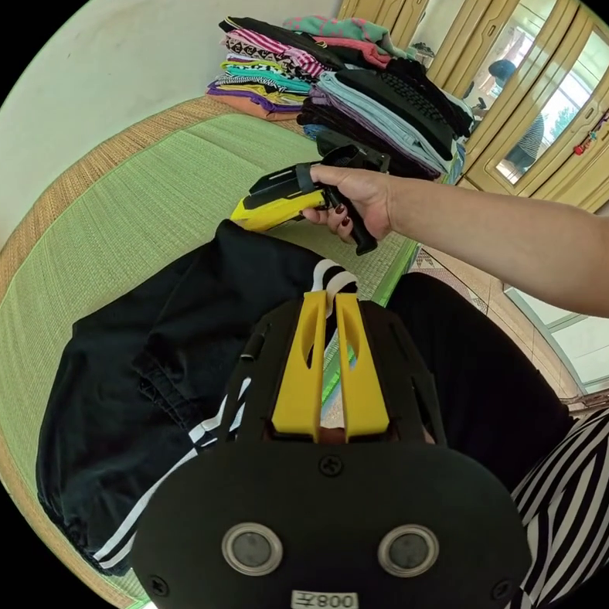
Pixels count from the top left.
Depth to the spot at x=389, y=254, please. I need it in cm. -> About 46.6 centimeters.
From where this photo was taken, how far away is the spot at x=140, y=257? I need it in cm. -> About 40.3 centimeters.
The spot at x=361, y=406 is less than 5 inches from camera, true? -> Yes.
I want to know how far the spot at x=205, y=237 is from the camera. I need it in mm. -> About 440 millimeters.
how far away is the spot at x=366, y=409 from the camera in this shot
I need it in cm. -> About 6.5 centimeters.
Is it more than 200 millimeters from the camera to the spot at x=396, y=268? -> Yes.
